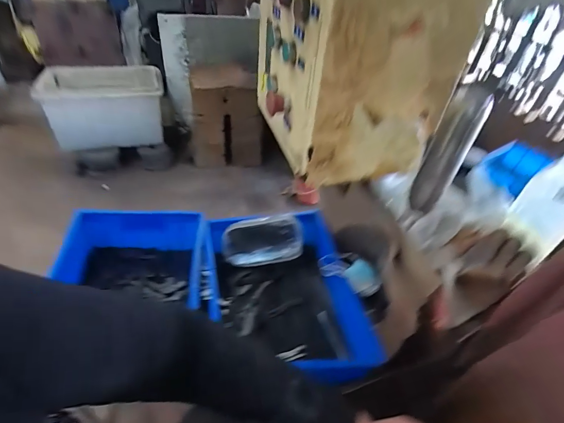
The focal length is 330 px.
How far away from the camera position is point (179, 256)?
0.87 m

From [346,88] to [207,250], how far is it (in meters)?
0.57

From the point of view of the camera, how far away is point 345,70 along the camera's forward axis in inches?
15.78

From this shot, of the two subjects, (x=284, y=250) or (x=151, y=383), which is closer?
(x=151, y=383)

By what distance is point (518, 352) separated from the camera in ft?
1.34

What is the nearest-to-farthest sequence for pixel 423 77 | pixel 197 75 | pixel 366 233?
pixel 423 77 → pixel 366 233 → pixel 197 75

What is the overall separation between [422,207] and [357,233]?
0.14 meters

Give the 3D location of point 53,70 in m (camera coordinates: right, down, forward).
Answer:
(-1.347, -0.823, 1.982)

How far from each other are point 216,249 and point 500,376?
2.052 ft

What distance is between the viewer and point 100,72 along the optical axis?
1.97m

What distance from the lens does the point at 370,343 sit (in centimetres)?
70.8

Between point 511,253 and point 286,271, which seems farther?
point 286,271

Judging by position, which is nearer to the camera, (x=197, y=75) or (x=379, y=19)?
(x=379, y=19)

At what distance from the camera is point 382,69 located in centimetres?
41.5

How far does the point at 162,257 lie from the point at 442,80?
727 mm

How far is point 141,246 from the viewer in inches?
34.61

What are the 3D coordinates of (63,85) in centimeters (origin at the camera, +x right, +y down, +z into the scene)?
(-131.6, -75.2, 201.4)

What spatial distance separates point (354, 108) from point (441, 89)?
128 millimetres

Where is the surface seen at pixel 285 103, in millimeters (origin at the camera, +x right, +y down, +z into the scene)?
(4, -159, 509)

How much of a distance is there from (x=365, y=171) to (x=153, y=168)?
192.6 cm

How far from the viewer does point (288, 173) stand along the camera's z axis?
2.18m

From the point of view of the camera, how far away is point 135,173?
2.11m

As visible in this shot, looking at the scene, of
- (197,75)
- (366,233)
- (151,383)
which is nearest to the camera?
(151,383)
